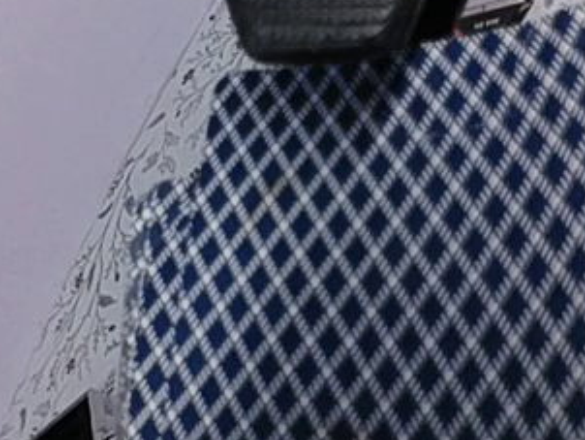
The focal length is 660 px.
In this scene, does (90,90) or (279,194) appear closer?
(279,194)

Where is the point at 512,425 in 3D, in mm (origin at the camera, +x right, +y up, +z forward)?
(19, -19, 55)

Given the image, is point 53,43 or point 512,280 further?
point 53,43

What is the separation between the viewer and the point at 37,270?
2.101 ft

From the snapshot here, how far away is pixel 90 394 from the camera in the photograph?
0.483 meters

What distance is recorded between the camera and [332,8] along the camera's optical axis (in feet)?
0.197

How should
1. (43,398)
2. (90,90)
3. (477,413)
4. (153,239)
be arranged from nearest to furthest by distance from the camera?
1. (477,413)
2. (153,239)
3. (43,398)
4. (90,90)

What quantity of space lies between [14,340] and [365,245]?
649mm

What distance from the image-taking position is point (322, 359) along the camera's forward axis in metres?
0.065

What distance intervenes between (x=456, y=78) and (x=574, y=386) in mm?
32

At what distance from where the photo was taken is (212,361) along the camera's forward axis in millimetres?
70

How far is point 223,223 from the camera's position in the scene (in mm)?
74

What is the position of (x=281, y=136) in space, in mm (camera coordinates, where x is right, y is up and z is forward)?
(-1, 9, 72)

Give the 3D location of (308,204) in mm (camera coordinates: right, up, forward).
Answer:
(2, 2, 70)

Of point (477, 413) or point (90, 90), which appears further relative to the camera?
point (90, 90)

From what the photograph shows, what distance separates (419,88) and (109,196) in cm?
63.8

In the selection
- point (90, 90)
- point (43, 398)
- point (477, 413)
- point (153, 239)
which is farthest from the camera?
point (90, 90)

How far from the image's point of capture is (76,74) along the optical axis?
0.634m

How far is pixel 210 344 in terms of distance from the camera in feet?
0.232

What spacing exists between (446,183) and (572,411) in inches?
0.97

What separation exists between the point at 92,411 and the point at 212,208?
17.40 inches

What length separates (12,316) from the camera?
627mm

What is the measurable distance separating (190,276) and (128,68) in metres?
0.640
